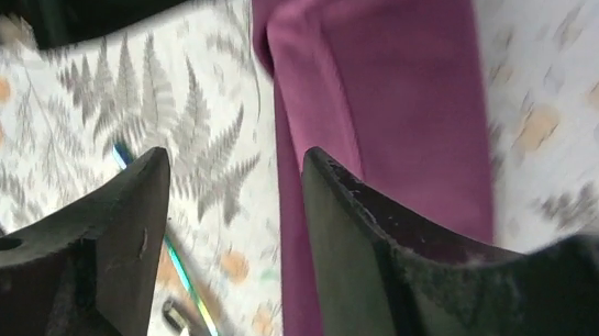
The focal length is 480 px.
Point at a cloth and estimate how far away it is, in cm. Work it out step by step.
Location: (364, 35)
Edge pixels: (277, 147), (486, 126)
Span in the image = sqrt((486 - 277)^2 + (147 - 126)^2) = 210 px
Actual span ≈ 9.7 cm
Depth = focal length * actual span / span in the image = 480 * 9.7 / 210 = 22.2 cm
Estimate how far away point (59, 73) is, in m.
0.325
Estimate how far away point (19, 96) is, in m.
0.351
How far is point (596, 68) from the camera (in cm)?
18.1
